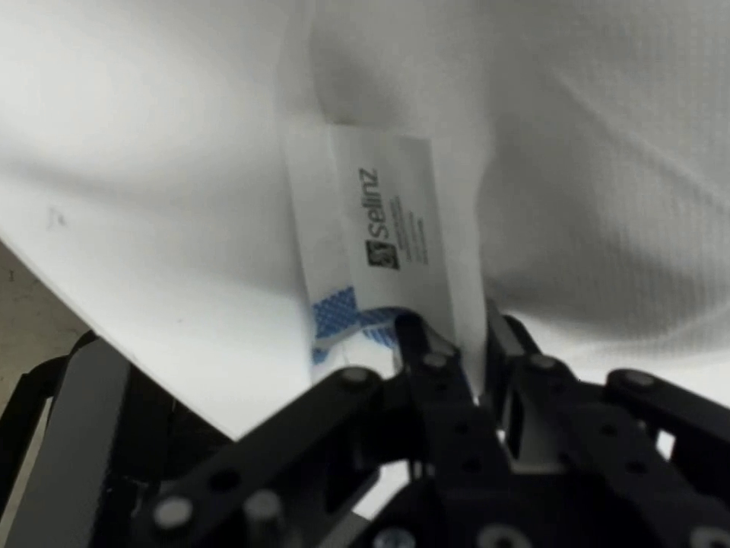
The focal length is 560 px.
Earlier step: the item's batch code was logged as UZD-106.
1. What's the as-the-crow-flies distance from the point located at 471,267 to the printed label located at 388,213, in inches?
1.0 in
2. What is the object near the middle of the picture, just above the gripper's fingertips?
It is a flat white rectangular piece, like a label or packet, with dark printing and a blue patterned part at its lower end.
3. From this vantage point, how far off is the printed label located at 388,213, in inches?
5.7 in
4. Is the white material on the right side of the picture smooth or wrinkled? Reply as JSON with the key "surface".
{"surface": "wrinkled"}
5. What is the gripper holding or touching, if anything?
The gripper's fingertips are at the lower end of the small white printed piece and the white material around it.
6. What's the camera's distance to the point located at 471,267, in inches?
5.6 in
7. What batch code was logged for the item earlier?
UZD-106
